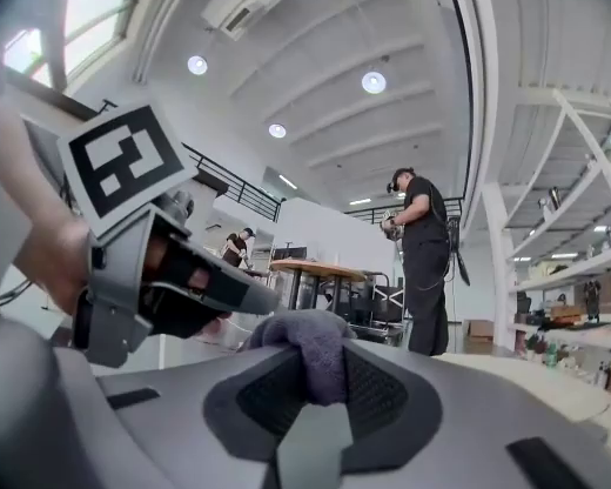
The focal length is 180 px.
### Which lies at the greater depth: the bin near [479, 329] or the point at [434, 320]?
Farther: the bin near [479, 329]

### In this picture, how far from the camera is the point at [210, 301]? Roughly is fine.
Depth: 0.1 metres.

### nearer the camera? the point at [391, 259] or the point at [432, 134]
Should be the point at [391, 259].

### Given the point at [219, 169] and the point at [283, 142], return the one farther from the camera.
The point at [283, 142] is further.

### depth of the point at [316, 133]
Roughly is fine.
Somewhere near 5.8 metres.

